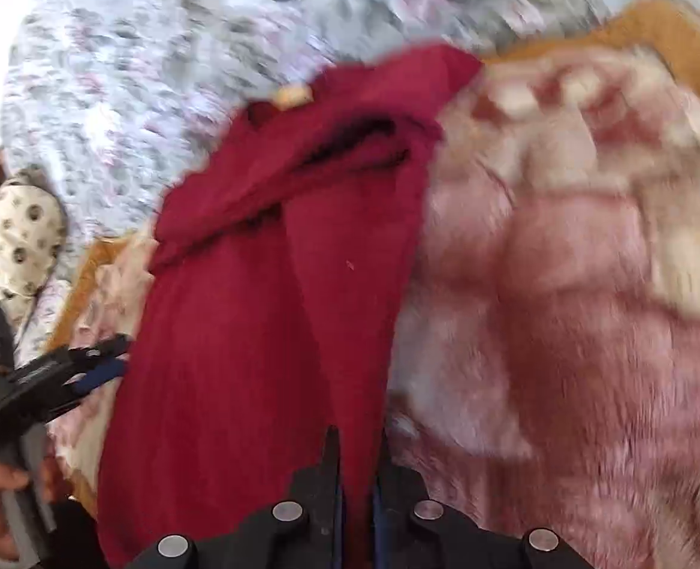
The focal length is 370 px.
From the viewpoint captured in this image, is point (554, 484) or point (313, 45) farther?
point (313, 45)

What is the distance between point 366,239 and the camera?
189 mm

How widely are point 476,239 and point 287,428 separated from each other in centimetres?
13.5

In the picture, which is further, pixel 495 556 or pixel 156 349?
pixel 156 349

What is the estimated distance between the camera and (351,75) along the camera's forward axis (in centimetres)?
34.1

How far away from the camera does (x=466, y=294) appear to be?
165mm

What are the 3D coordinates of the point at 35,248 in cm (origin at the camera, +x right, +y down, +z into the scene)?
(-66.5, -11.1, 57.7)

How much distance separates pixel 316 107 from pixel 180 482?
350 mm

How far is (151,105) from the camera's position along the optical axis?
1.464 ft

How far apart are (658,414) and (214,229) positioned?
0.336m

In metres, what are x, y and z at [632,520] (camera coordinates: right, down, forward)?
(0.097, 0.073, 0.077)

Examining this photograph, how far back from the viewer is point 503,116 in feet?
0.713

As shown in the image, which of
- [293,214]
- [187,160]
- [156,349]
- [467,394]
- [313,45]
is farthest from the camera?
[187,160]

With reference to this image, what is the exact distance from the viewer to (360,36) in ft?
1.047

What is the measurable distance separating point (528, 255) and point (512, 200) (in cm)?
3.7

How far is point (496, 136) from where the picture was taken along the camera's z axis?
20.9 cm

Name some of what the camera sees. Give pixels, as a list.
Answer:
- patterned white cushion [3, 255]

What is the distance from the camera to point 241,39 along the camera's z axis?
35.2 centimetres
